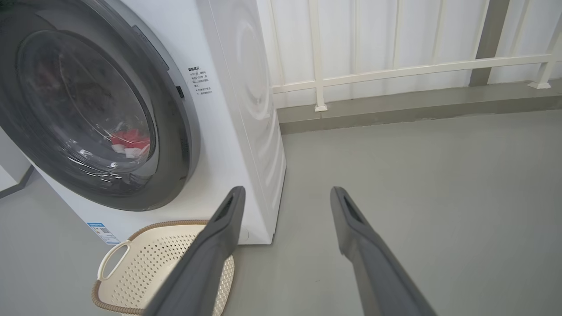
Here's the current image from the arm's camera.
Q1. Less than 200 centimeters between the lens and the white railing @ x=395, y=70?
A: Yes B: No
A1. A

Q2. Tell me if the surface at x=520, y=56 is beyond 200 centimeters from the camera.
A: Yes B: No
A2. B

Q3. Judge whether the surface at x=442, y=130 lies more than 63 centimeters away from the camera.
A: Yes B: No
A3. A

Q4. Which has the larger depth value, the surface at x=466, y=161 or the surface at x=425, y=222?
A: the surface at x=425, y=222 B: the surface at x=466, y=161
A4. B

